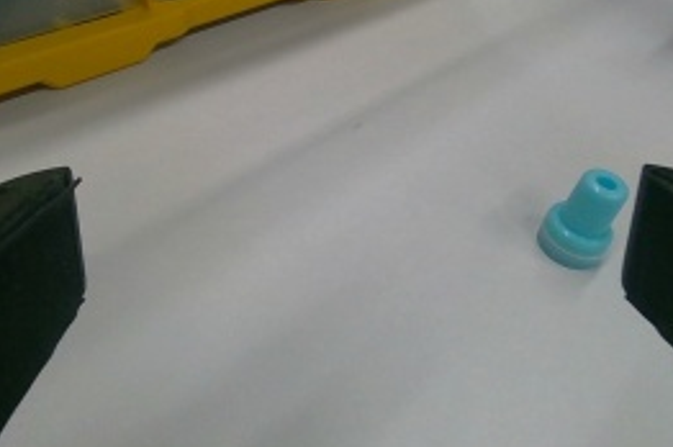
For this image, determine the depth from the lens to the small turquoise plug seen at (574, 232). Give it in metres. approximately 0.218m
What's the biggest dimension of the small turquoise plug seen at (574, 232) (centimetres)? approximately 4.0cm
